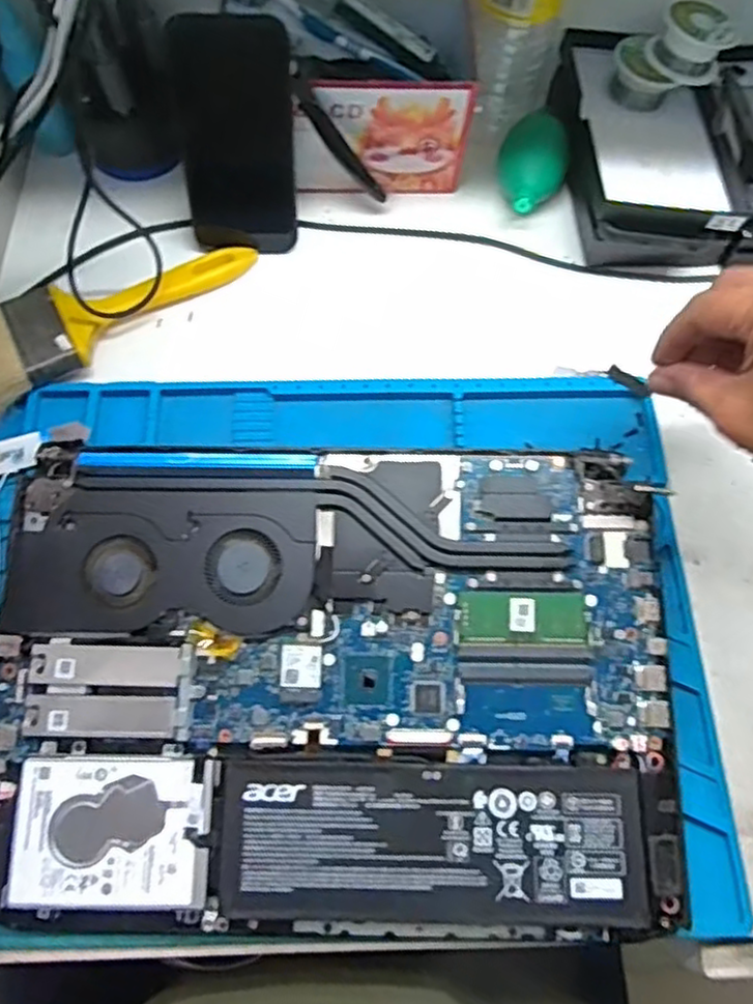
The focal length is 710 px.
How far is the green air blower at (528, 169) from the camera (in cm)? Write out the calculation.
Opposite edges: (533, 112), (533, 214)
Physical size across the line of sight ≈ 7.5 cm
Apparent size = 214 − 112 = 102 px
Depth = focal length × physical size ÷ apparent size = 710 × 7.5 ÷ 102 = 52.2 cm
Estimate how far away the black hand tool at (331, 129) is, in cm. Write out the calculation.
Opposite edges: (291, 65), (381, 204)
Physical size across the line of sight ≈ 11.2 cm
Apparent size = √((381 − 291)² + (204 − 65)²) = 166 px
Depth = focal length × physical size ÷ apparent size = 710 × 11.2 ÷ 166 = 47.9 cm
